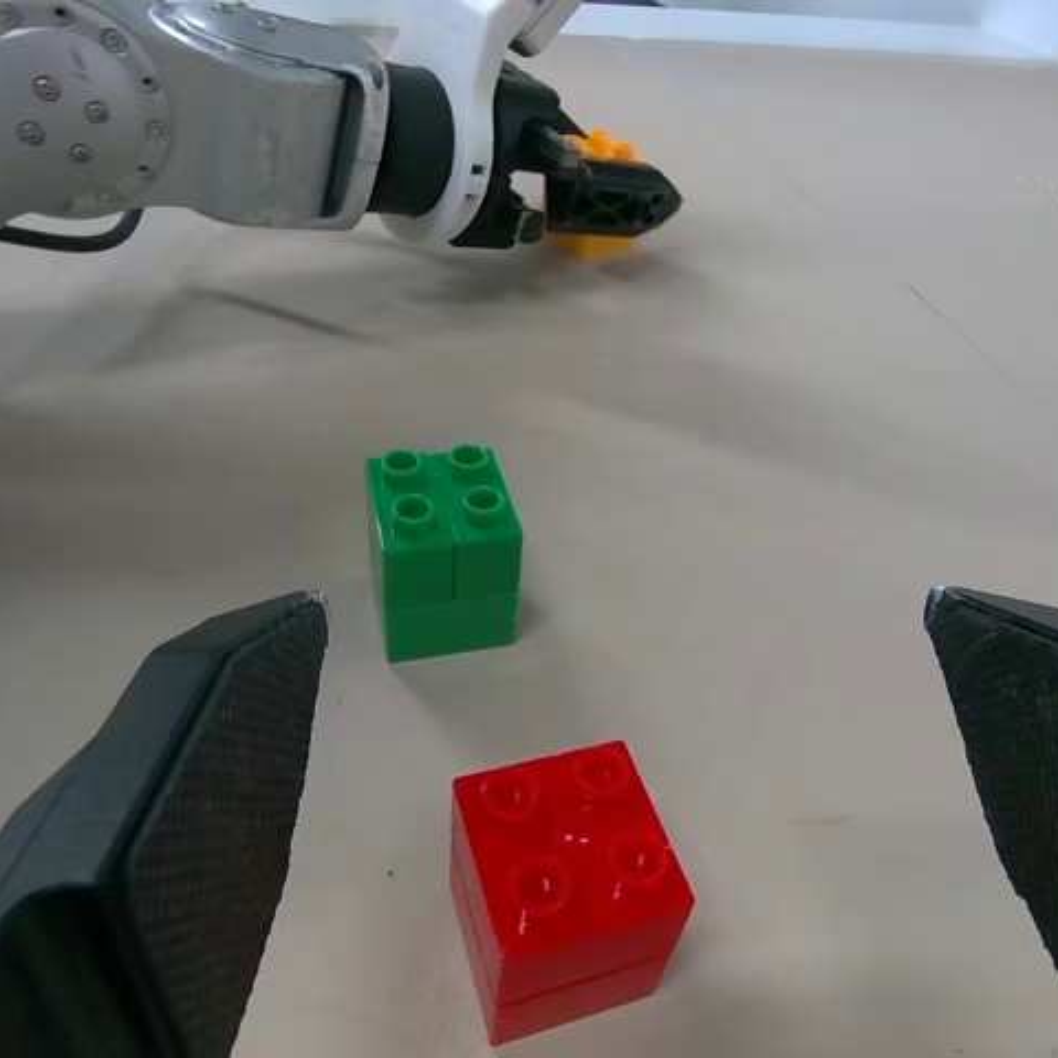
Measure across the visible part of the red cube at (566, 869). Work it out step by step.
True size: about 4.7 cm
Edges: (538, 758), (602, 1010)
Size in the image = sqrt((602 - 538)^2 + (1010 - 758)^2) = 260 px
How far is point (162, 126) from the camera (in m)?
0.235
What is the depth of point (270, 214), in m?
0.272
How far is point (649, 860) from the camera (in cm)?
14.5
